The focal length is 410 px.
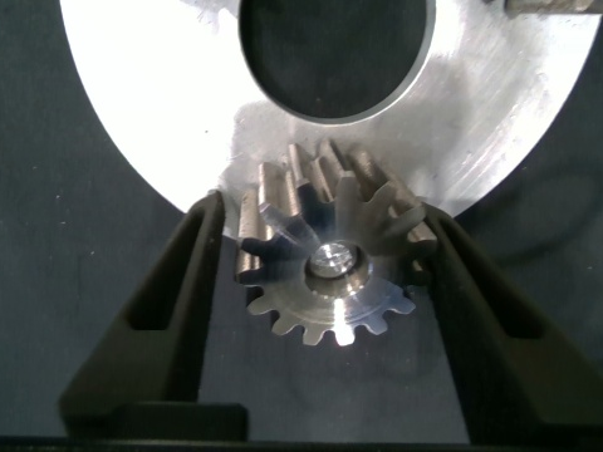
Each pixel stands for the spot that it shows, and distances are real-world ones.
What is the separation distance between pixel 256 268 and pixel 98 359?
44mm

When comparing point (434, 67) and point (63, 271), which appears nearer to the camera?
point (434, 67)

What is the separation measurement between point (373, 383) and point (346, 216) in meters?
0.108

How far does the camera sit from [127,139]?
0.381 feet

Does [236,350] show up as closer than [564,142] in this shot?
No

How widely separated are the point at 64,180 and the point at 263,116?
2.60 inches

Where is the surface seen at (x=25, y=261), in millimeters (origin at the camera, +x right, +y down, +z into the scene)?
(-96, 12, 136)

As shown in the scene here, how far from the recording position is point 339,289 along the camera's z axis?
11.2 centimetres

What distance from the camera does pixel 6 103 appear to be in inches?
4.42

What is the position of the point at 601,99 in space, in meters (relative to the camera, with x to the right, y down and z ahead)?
(0.093, -0.039, 0.129)

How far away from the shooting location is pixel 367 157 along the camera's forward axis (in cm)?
11.7

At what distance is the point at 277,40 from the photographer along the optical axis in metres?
0.112

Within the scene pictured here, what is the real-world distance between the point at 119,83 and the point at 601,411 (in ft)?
0.416

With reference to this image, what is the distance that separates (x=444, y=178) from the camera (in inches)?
5.08

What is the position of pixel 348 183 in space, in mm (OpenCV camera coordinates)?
(11, -10, 96)

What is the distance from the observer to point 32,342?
0.499 feet

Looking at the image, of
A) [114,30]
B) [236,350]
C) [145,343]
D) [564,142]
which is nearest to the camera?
[145,343]

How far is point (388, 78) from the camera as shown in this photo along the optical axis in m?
0.119

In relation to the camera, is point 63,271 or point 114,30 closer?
point 114,30

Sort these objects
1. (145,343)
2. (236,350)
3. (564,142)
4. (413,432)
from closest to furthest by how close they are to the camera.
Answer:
(145,343)
(564,142)
(236,350)
(413,432)

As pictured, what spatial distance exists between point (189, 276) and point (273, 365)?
9.4 cm

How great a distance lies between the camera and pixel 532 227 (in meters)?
0.149

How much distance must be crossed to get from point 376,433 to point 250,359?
0.252 ft
